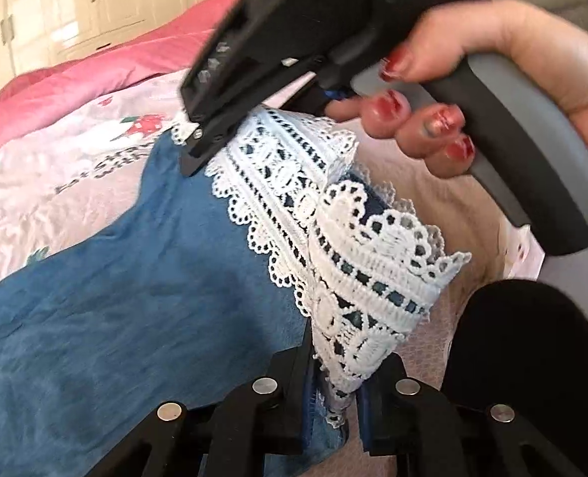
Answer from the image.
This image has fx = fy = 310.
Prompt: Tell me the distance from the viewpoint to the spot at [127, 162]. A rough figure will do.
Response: 316 mm.

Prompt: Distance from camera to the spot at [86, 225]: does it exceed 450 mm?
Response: No.

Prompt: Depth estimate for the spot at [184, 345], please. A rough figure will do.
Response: 141 mm.

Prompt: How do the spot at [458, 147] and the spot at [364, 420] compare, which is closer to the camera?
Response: The spot at [364, 420].

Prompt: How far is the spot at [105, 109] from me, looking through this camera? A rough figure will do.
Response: 463 mm.

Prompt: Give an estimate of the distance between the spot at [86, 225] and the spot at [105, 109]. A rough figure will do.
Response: 355 mm.

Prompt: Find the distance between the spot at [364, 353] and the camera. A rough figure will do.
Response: 76 mm.

